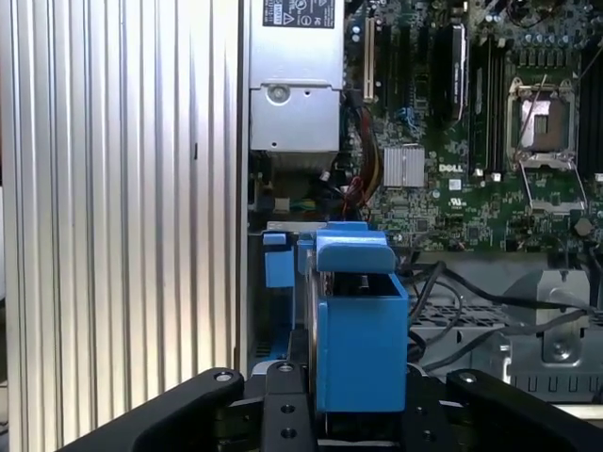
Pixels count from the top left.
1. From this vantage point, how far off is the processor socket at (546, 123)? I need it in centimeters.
approx. 41.5 centimeters
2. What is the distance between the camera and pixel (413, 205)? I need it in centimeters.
approx. 41.1 centimeters
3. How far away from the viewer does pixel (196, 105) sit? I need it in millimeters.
approx. 418 millimeters
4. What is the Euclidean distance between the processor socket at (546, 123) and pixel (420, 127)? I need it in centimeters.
approx. 14.6 centimeters
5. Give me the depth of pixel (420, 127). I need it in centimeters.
approx. 40.8 centimeters
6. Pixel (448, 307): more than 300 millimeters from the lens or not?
yes
